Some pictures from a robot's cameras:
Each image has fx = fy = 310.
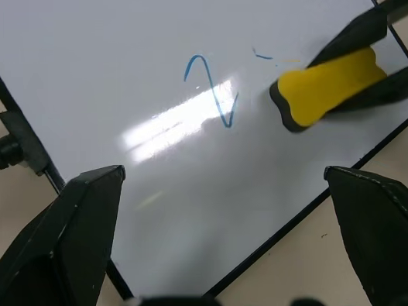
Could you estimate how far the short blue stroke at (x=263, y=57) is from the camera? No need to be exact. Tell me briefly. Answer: Roughly 20 cm from the viewpoint.
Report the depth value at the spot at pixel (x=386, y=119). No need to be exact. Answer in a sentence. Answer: Its depth is about 23 cm.
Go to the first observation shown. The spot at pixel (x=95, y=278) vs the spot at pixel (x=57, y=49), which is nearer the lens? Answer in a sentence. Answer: The spot at pixel (x=95, y=278) is nearer the lens.
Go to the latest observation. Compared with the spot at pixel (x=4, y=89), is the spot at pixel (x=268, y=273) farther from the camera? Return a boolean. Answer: True
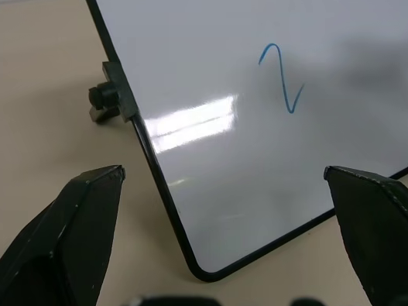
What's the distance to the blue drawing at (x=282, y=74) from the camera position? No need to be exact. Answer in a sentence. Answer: That's 20 cm.
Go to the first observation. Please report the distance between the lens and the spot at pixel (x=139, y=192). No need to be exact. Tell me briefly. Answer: Close to 15 cm.
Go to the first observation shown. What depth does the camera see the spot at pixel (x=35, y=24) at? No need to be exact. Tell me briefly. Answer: About 15 cm.
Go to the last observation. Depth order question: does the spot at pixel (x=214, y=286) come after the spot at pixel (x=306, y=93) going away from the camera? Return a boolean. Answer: False
